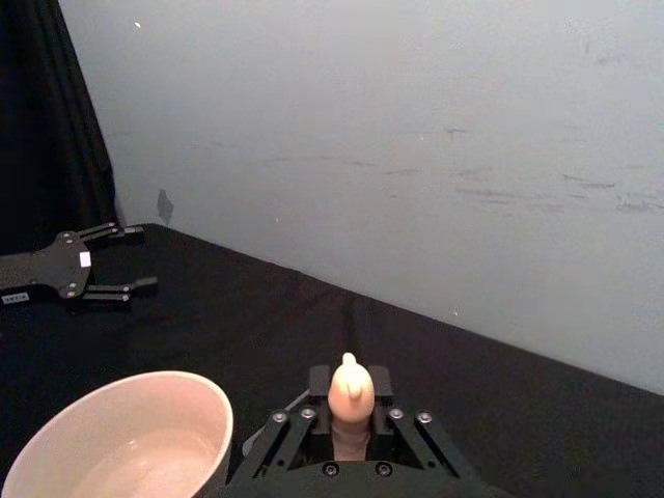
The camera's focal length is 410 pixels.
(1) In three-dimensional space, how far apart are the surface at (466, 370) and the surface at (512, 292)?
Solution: 96 millimeters
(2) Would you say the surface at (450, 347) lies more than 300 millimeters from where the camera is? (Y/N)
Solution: Y
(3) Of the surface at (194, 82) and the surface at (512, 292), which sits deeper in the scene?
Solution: That's the surface at (194, 82).
